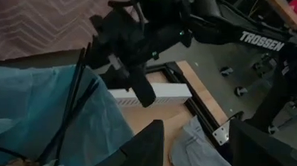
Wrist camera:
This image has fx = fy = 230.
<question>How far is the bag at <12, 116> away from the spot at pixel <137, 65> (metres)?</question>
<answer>Around 0.181 m</answer>
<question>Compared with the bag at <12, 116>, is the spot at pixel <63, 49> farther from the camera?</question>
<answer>Yep</answer>
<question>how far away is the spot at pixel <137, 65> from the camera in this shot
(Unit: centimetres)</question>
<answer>Around 38.0 cm</answer>
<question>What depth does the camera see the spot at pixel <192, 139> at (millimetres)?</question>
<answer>Around 588 mm</answer>
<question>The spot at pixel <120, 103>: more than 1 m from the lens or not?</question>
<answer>Nope</answer>
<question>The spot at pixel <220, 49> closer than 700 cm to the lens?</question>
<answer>Yep</answer>
